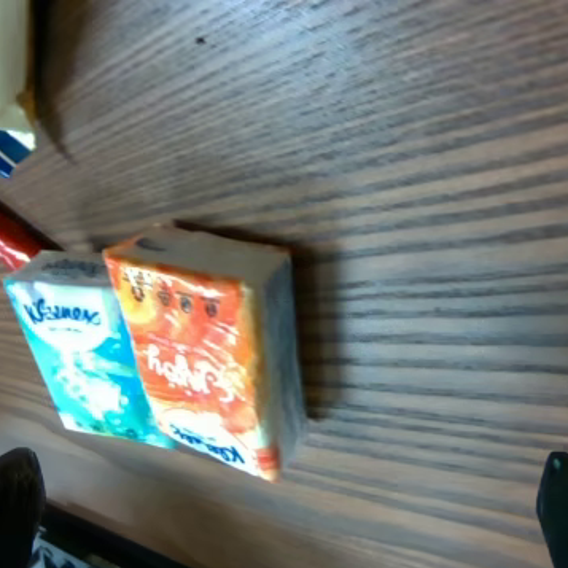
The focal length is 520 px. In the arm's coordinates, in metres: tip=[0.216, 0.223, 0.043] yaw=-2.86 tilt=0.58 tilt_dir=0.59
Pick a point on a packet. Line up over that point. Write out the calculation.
Packet: at (202, 285)
Where the gripper would land: (405, 317)
Error right in the picture: about -0.044 m
Error up in the picture: about 0.009 m
Picture right, in the arm's axes = (cos(yaw), sin(yaw)) = (cos(-2.86), sin(-2.86)) = (-0.961, -0.278)
Picture up, in the arm's axes = (-sin(yaw), cos(yaw)) = (0.278, -0.961)
Move = error right * picture right + error up * picture up = -0.044 * (-0.961, -0.278) + 0.009 * (0.278, -0.961) = (0.045, 0.004) m
Target = tip + move = (0.216, 0.223) + (0.045, 0.004) = (0.261, 0.227) m
Distance to move = sqrt(0.045^2 + 0.004^2) = 0.045 m
Lined up to begin with (within 0.02 m)? 0.045 >= 0.02, so no
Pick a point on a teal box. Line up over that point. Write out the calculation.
Teal box: at (61, 293)
Where the gripper would land: (405, 317)
Error right in the picture: about -0.105 m
Error up in the picture: about -0.014 m, ignoring height (the point only appears above the landing spot because of the viewpoint)
Picture right, in the arm's axes = (cos(yaw), sin(yaw)) = (cos(-2.86), sin(-2.86)) = (-0.961, -0.278)
Picture up, in the arm's axes = (-sin(yaw), cos(yaw)) = (0.278, -0.961)
Move = error right * picture right + error up * picture up = -0.105 * (-0.961, -0.278) + (-0.014) * (0.278, -0.961) = (0.097, 0.043) m
Target = tip + move = (0.216, 0.223) + (0.097, 0.043) = (0.313, 0.266) m
Distance to move = sqrt(0.097^2 + 0.043^2) = 0.106 m
Lined up to begin with (within 0.02 m)? 0.106 >= 0.02, so no
